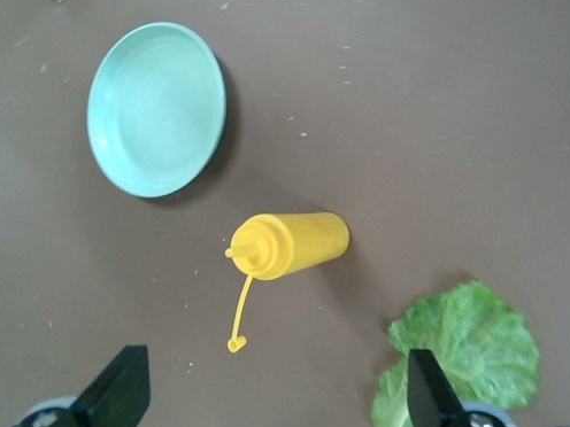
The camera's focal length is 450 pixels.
Q1. What's the range from the camera to the spot at (369,342)? I need it in centimeters. No need to be exact.
A1. 43 centimetres

Q2. In terms of depth, which comes first from the camera: the spot at (172,293) or the spot at (549,169)?
A2. The spot at (549,169)

Q3. The spot at (163,167) is how far from the camera? I need it in centimeters. No need to be exact.
A3. 53 centimetres

Q4. Would you say the spot at (394,238) is behind the spot at (122,268), depth-wise, from the camera's view? (Y/N)
A4. N

Q5. Guess how far the spot at (252,388) is from the lens. I need it in centimeters. No need to be exact.
A5. 49 centimetres

Q6. Straight-line distance, the spot at (252,388) to the spot at (163,167)? I need it in centimeters. No need to be exact.
A6. 27 centimetres

